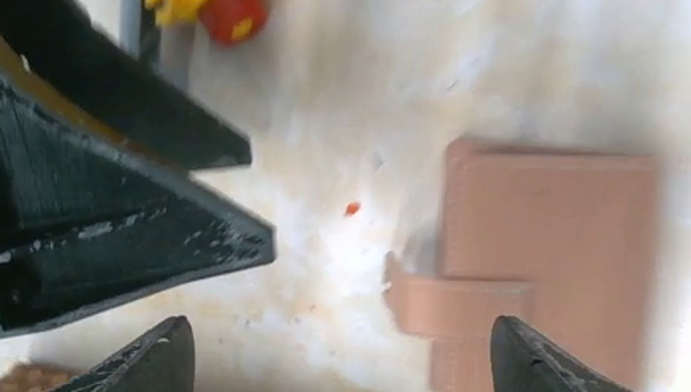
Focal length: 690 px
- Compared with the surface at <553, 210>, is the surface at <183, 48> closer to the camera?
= no
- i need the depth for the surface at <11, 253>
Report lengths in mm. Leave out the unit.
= 179
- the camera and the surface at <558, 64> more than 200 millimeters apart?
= yes
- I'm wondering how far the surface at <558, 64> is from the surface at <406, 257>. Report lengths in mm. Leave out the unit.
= 98
